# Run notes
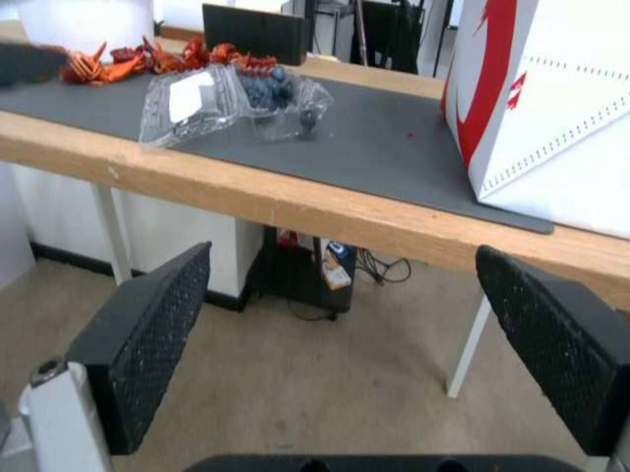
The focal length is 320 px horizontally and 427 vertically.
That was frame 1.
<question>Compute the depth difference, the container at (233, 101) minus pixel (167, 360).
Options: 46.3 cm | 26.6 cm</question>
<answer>26.6 cm</answer>
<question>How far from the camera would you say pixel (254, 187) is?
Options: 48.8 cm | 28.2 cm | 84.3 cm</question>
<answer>28.2 cm</answer>
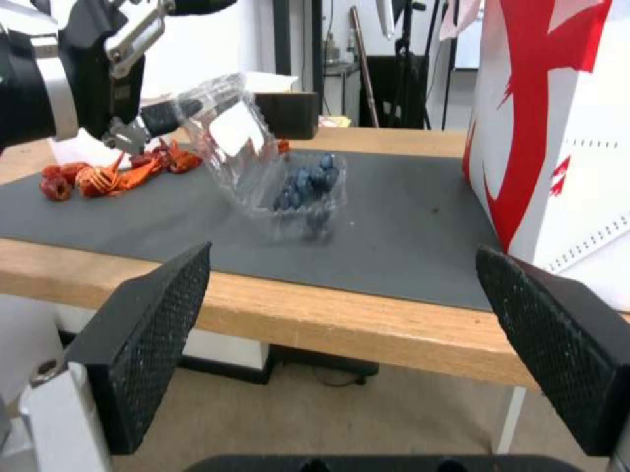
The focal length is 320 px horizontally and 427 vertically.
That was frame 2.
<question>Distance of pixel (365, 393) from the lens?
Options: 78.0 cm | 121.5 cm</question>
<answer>121.5 cm</answer>
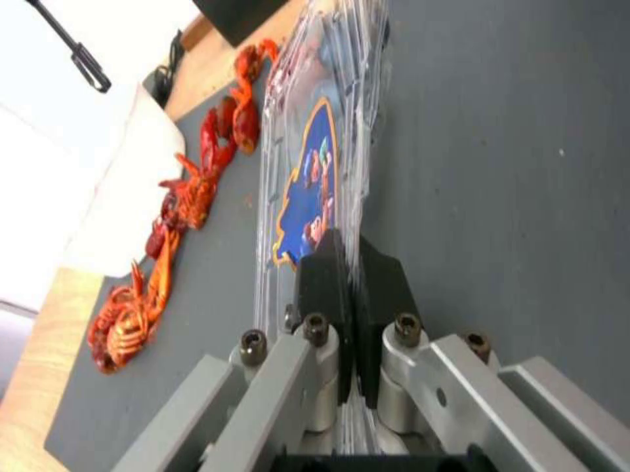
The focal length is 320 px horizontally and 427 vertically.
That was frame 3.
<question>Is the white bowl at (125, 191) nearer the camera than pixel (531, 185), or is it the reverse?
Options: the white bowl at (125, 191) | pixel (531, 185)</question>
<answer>pixel (531, 185)</answer>
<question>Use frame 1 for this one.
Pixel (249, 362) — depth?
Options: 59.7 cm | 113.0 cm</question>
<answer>113.0 cm</answer>
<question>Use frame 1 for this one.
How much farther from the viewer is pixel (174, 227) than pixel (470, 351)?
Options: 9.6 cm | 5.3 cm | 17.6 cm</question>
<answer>17.6 cm</answer>
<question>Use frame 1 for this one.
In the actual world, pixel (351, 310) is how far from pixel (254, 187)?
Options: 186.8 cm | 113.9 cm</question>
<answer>113.9 cm</answer>
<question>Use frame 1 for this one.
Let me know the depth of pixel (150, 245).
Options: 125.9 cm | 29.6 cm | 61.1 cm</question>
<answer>125.9 cm</answer>
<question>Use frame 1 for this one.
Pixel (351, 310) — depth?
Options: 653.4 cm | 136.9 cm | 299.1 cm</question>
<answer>136.9 cm</answer>
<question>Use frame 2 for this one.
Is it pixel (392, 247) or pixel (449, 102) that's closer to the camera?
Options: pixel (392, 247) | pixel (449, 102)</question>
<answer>pixel (392, 247)</answer>
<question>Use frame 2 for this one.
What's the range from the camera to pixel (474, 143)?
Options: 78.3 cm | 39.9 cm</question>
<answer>39.9 cm</answer>
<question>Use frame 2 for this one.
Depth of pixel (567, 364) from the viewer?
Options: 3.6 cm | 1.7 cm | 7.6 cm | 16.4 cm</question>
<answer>7.6 cm</answer>
